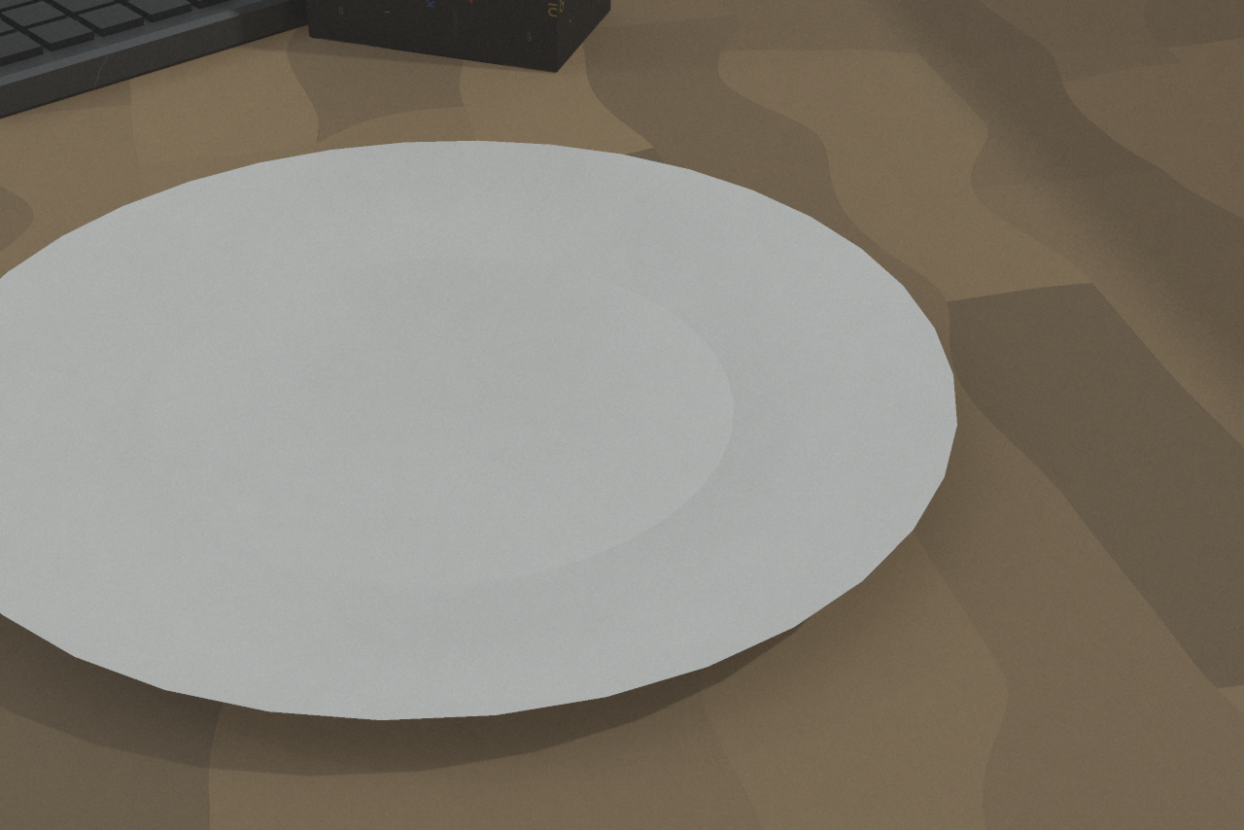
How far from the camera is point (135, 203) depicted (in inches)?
21.94

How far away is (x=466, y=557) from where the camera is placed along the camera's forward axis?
0.44m

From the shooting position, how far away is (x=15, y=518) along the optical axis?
1.431ft

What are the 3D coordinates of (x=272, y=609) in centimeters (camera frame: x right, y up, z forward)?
(-7.5, -4.2, 41.4)

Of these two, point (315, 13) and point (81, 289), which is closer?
point (81, 289)

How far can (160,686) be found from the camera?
0.39 m

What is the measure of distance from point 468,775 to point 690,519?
0.297 ft

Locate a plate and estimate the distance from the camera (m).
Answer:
(452, 429), 0.482 m

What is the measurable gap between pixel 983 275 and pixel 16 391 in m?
0.27

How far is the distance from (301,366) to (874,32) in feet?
0.96

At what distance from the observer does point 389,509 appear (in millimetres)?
454

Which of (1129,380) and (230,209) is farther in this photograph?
(230,209)

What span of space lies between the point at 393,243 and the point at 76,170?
0.12 m

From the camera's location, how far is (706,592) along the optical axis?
0.42 meters

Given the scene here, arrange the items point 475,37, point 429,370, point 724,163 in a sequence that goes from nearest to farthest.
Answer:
point 429,370, point 724,163, point 475,37

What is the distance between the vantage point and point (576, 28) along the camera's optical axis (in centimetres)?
68.1

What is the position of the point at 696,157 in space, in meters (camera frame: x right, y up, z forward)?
(0.024, 0.082, 0.617)

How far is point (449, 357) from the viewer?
0.51 meters
